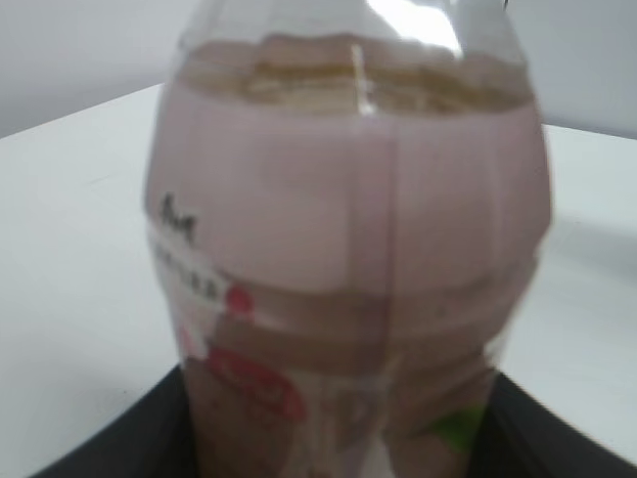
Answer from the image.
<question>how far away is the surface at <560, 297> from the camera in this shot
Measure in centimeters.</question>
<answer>27.3 centimeters</answer>
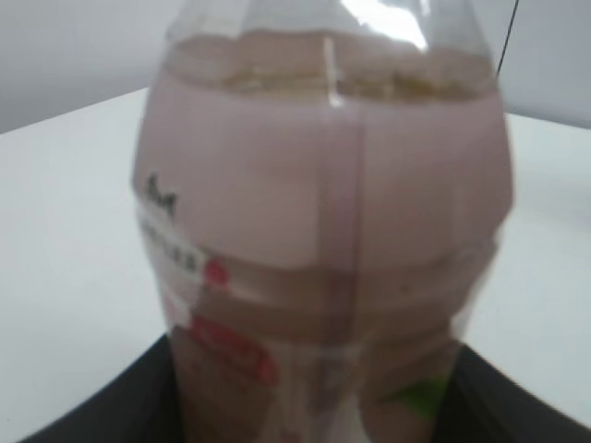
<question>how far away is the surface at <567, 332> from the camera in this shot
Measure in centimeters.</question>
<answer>24.1 centimeters</answer>
